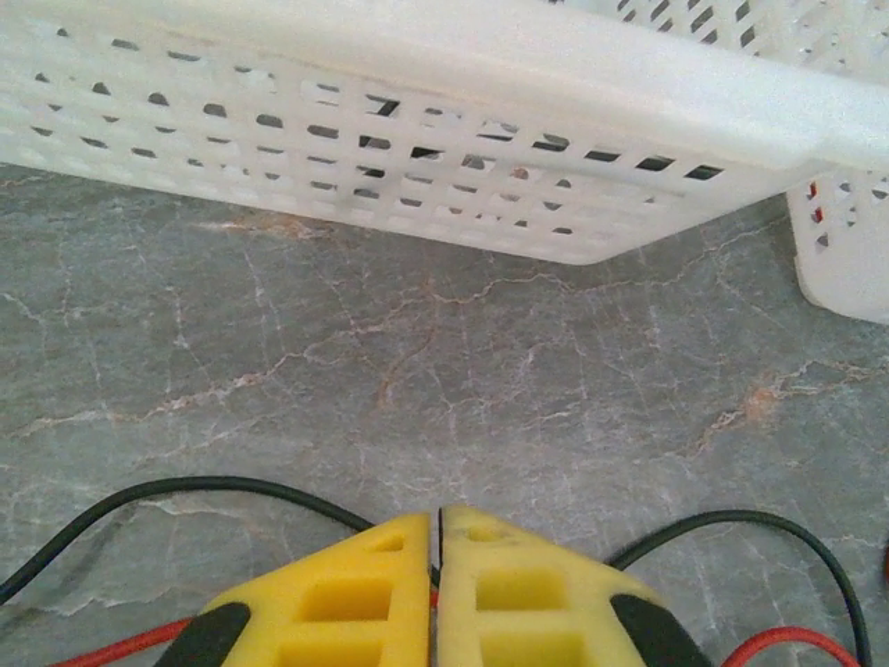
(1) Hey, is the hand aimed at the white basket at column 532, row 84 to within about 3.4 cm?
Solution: No.
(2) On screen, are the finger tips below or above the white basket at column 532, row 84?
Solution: Below.
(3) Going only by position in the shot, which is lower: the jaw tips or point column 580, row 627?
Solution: Point column 580, row 627.
